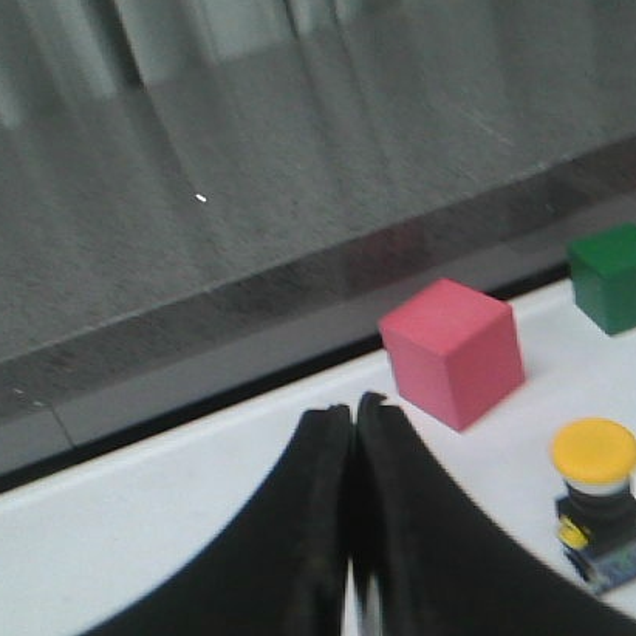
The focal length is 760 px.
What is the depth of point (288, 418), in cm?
52.3
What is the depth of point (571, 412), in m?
0.463
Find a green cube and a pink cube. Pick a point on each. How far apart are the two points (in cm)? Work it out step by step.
Green cube: pixel (619, 265), depth ≈ 48.7 cm
Pink cube: pixel (451, 342), depth ≈ 45.1 cm
Offset in the image plane ≈ 12.2 cm
Depth offset = 48.7 - 45.1 = 3.6 cm
Total distance = sqrt(offset in the image plane^2 + depth offset^2) = sqrt(12.2^2 + 3.6^2) = 12.7 cm
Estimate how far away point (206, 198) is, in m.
0.636
